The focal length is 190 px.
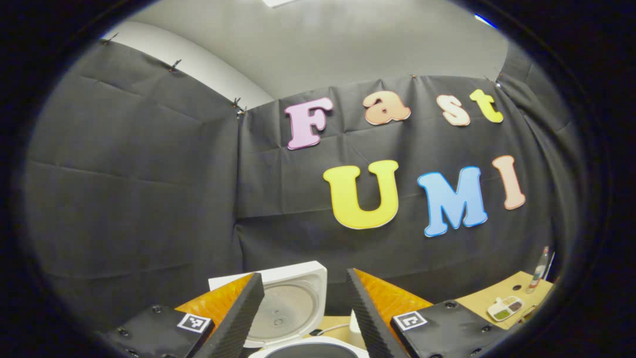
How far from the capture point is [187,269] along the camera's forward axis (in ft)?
2.00

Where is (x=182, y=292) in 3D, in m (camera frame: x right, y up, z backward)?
(-0.595, -0.570, -0.524)

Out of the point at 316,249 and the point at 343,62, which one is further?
the point at 343,62

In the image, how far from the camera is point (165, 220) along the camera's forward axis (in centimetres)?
59.6

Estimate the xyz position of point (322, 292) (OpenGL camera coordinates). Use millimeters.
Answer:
(16, -300, -366)

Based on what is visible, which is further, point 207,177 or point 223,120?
point 223,120

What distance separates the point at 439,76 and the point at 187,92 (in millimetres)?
1623

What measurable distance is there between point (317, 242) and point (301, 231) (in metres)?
0.10

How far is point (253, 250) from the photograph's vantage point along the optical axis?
934 millimetres

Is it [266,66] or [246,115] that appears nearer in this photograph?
[246,115]

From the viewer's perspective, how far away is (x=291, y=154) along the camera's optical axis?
1.06m

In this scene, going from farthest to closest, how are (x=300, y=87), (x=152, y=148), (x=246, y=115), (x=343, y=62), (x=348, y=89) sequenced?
(x=300, y=87), (x=343, y=62), (x=246, y=115), (x=348, y=89), (x=152, y=148)

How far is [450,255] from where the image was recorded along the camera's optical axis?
0.64 metres

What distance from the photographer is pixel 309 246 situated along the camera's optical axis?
0.86m

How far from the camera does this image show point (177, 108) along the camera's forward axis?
74.1 centimetres

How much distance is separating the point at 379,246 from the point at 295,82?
3067 mm

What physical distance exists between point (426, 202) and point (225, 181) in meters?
1.10

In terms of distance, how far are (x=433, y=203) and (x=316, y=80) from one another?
2.85 metres

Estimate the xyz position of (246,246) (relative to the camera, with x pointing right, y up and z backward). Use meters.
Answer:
(-0.403, -0.437, -0.953)

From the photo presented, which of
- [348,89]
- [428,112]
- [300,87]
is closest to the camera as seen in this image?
[428,112]

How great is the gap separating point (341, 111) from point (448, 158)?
2.193 feet

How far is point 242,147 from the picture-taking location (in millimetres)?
1228

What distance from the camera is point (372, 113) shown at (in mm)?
974
